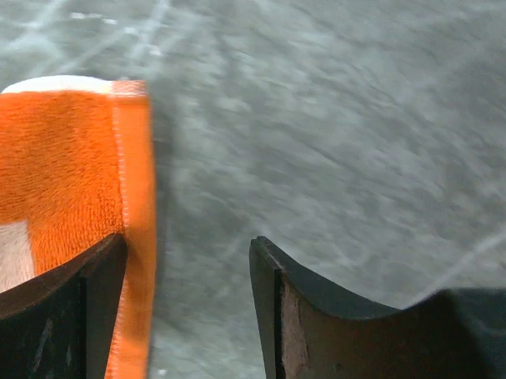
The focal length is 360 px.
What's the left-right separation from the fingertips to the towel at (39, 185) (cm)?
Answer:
5.8 left
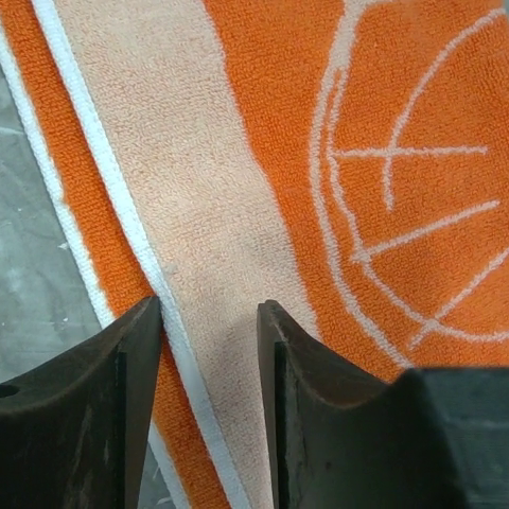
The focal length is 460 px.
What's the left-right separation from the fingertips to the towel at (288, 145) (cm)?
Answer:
2.7 right
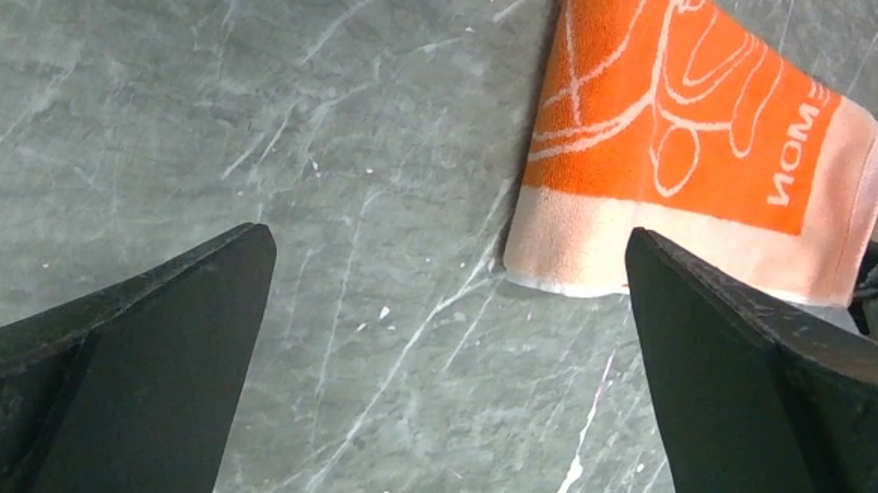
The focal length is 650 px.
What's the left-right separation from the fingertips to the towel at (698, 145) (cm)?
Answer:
14.7 right
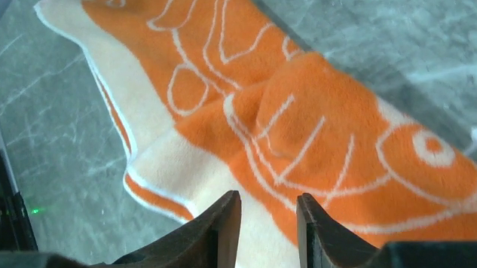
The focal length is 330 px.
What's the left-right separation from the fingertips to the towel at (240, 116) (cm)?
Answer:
2.2 left
